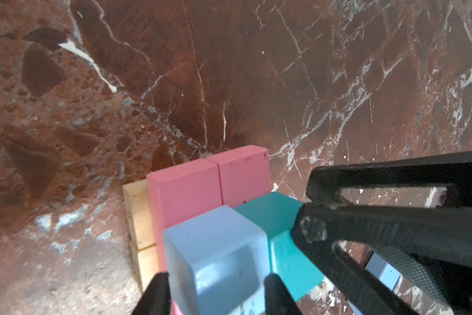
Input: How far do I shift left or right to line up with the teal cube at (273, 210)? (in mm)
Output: 24 millimeters to the right
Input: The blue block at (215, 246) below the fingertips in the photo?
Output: No
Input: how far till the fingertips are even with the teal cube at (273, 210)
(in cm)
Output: About 3.2 centimeters
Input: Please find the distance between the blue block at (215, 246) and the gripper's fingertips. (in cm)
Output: About 1.5 centimeters
